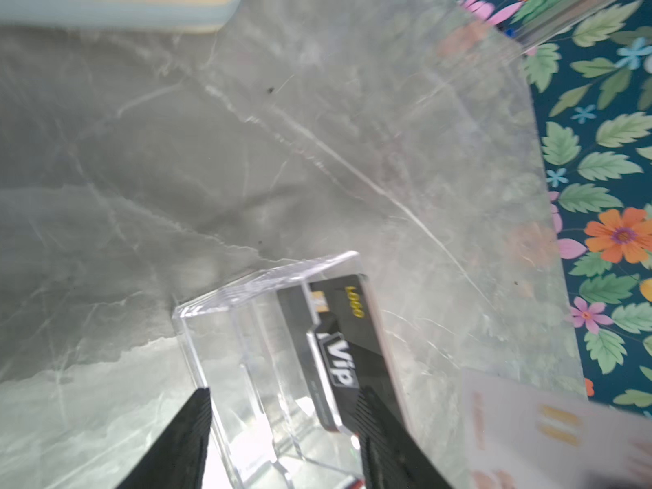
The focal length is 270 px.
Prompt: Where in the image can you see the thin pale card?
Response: (546, 424)

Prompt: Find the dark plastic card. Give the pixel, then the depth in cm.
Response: (334, 351), 15 cm

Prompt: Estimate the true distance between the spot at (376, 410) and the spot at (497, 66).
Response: Approximately 57 cm.

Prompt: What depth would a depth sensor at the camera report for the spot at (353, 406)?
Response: 15 cm from the camera.

